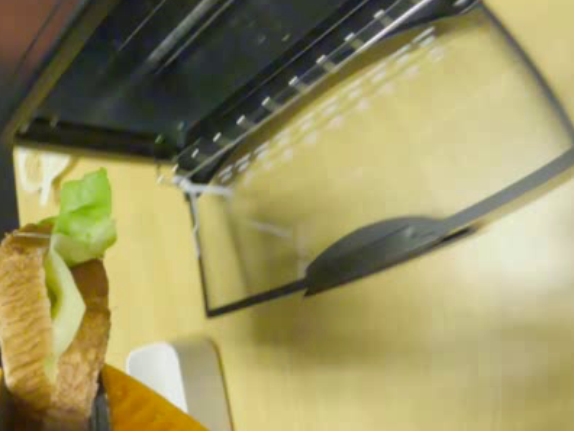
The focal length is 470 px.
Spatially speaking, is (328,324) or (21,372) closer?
(21,372)

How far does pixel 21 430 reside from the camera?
102 mm

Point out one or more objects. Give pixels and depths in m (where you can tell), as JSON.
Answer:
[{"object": "handle", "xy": [386, 248], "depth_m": 0.310}, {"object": "wooden table", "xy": [560, 353]}]

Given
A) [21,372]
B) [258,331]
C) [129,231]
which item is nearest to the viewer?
[21,372]

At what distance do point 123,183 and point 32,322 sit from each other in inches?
16.17

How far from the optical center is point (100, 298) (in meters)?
0.126

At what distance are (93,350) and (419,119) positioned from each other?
10.14 inches

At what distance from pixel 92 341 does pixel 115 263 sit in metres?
0.397

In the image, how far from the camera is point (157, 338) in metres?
0.437

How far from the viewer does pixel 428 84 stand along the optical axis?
0.963 feet

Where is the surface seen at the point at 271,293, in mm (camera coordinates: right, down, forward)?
(-9, 69, 365)

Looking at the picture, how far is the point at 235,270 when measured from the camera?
38.8cm

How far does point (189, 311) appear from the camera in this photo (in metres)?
0.414

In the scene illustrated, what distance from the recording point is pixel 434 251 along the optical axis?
0.965ft

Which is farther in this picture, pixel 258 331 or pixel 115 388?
pixel 258 331

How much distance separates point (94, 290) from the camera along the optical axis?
12.6 cm

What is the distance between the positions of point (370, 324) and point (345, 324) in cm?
2.0

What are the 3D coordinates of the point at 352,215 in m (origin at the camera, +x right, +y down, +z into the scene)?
(0.048, 0.001, 0.328)
